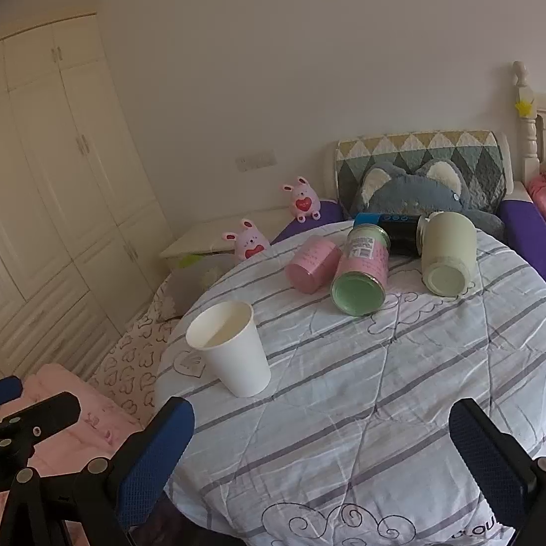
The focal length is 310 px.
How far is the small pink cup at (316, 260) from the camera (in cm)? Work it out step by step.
Actual size: about 8.5 cm
Edge pixels: (297, 289), (330, 241)
Size in the image = sqrt((330 - 297)^2 + (289 - 241)^2) = 58 px
Depth = focal length * actual size / size in the image = 310 * 8.5 / 58 = 45.4 cm
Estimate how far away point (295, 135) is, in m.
1.286
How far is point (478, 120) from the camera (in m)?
0.927
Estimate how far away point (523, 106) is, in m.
0.743
